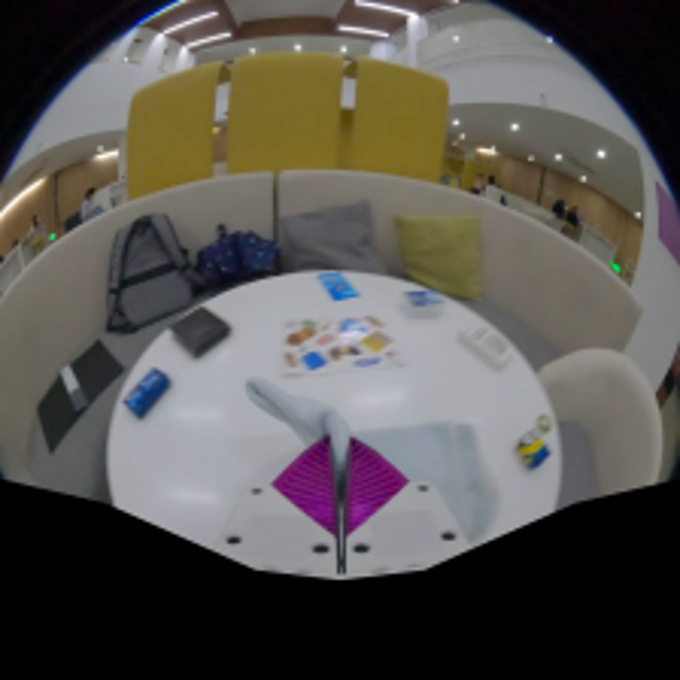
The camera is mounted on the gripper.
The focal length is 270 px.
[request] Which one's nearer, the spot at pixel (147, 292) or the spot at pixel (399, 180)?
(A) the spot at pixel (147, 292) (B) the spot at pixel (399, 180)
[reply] (A)
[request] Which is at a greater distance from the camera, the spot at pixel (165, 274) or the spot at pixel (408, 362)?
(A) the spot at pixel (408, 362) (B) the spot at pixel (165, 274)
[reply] (B)
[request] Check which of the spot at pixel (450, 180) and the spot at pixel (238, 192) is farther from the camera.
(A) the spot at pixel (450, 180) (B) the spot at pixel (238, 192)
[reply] (A)
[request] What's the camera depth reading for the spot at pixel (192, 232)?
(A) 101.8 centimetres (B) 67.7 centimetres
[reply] (A)
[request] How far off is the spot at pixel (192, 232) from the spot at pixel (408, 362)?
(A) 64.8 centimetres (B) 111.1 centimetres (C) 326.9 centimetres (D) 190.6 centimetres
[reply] (B)
